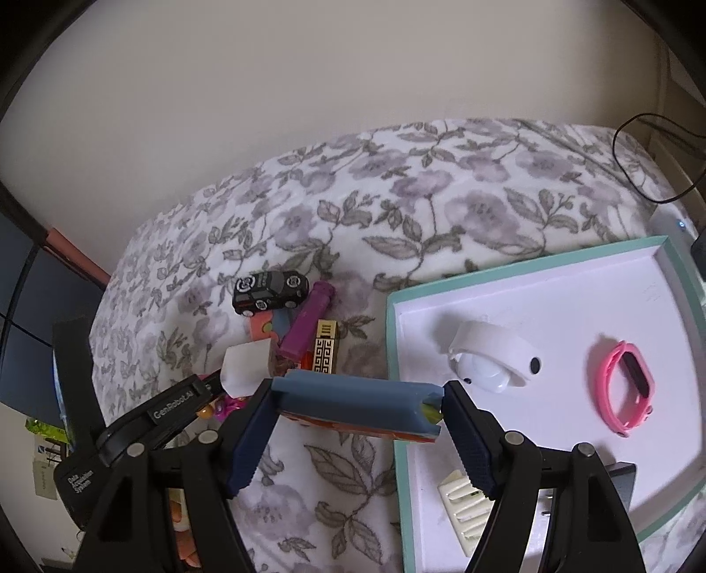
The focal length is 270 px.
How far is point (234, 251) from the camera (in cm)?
33.3
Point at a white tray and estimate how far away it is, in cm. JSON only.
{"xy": [574, 303], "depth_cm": 16.4}
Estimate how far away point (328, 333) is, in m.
0.210
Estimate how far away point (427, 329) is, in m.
0.200
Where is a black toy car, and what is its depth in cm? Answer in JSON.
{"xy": [273, 289], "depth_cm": 22.2}
